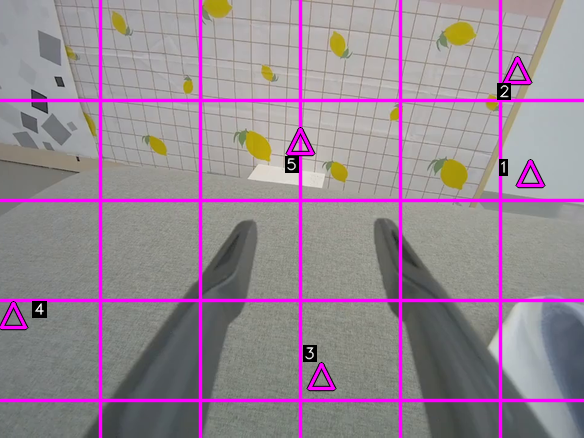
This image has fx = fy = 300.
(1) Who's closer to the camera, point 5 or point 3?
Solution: point 3
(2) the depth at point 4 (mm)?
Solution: 220
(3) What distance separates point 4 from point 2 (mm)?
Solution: 989
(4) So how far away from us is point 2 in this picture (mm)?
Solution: 678
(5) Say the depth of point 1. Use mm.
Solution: 989
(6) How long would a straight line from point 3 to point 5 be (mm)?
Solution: 770
